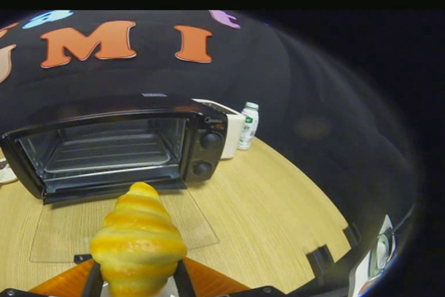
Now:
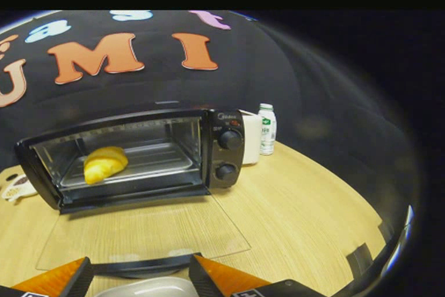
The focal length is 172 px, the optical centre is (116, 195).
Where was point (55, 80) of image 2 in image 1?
[42, 64]
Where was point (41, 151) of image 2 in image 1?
[25, 142]
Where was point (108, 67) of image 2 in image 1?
[98, 53]
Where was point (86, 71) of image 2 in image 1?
[75, 56]
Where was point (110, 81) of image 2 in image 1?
[97, 67]
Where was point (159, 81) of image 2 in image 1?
[147, 69]
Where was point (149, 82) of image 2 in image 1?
[137, 69]
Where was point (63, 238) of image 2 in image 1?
[48, 227]
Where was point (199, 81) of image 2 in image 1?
[188, 72]
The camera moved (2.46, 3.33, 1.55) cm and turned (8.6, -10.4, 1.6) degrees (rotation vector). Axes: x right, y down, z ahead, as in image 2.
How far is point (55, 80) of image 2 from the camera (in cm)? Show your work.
In image 1: (42, 64)
Lens distortion: too large to triangulate
Depth by eye ≈ 69.4 cm
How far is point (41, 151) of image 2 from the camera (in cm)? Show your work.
In image 1: (25, 142)
Lens distortion: too large to triangulate
Depth by eye ≈ 29.7 cm
